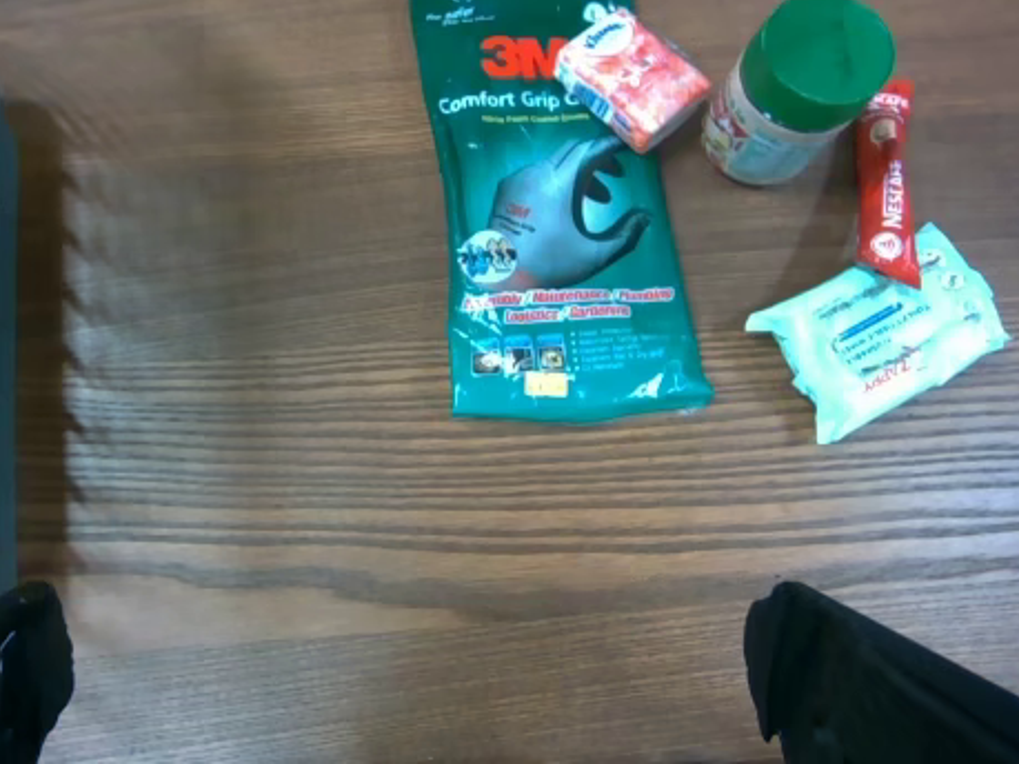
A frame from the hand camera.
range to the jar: 34.6cm
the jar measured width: 6.2cm
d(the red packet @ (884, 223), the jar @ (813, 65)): 9.5cm
